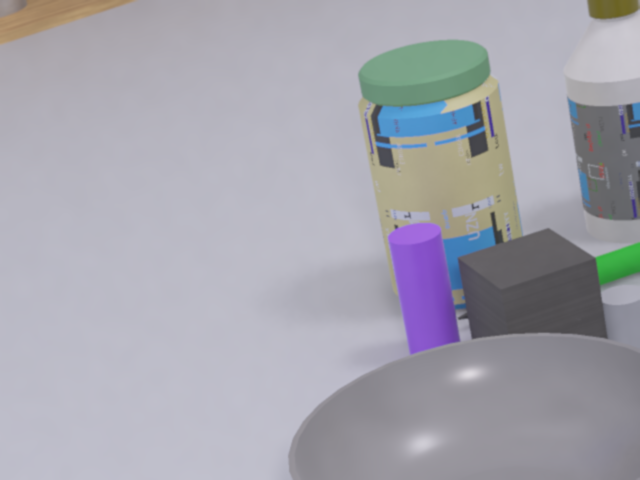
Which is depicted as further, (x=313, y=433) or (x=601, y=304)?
(x=601, y=304)

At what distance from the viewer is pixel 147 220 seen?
1319 mm

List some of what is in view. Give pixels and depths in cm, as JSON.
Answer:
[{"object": "block", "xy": [532, 288], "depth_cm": 97.0}, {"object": "cylinder", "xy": [622, 314], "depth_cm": 98.4}]

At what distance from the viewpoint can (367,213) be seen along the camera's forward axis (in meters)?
1.25

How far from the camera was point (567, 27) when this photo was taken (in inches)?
61.31

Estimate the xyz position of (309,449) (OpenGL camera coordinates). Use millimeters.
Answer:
(-5, -97, -878)

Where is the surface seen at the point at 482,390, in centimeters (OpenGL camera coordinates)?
(8.0, -7.4, -93.0)

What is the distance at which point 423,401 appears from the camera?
92.7 centimetres

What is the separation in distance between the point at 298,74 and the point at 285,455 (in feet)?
2.19

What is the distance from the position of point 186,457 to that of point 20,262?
1.160 feet

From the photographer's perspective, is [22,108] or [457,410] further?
[22,108]

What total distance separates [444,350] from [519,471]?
0.246ft

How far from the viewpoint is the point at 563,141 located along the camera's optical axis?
1.31 m

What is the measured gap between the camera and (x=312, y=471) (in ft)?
2.85

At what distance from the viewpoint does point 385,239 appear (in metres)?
1.09

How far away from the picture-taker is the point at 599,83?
1.09 meters

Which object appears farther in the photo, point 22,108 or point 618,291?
point 22,108

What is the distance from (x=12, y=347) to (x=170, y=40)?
65.5 cm
